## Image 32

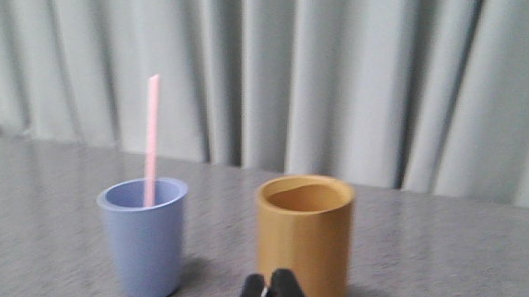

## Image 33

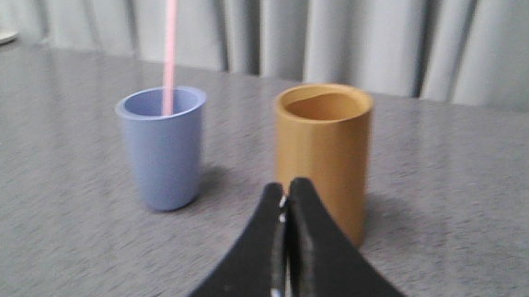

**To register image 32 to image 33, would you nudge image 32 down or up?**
up

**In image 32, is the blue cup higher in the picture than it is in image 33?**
no

